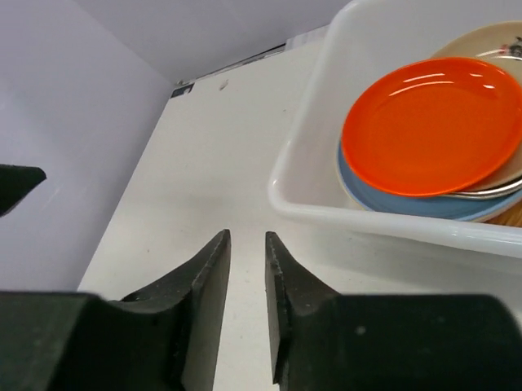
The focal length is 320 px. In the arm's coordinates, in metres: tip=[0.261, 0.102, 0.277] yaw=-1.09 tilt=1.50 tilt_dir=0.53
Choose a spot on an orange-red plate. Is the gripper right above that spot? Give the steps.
Orange-red plate: at (437, 124)
Where the gripper would land: (410, 332)
Error right in the image: about 0.092 m
Error up in the image: about 0.142 m
Image right, in the arm's axes = (cos(yaw), sin(yaw)) = (cos(-1.09), sin(-1.09)) = (0.462, -0.887)
Image up, in the arm's axes = (-sin(yaw), cos(yaw)) = (0.887, 0.462)
Move = error right * image right + error up * image up = 0.092 * (0.462, -0.887) + 0.142 * (0.887, 0.462) = (0.168, -0.016) m
Goal = tip + move = (0.261, 0.102) + (0.168, -0.016) = (0.429, 0.086) m
Distance to move = sqrt(0.168^2 + (-0.016)^2) = 0.169 m
Lined up (within 0.02 m)? 0.169 >= 0.02, so no
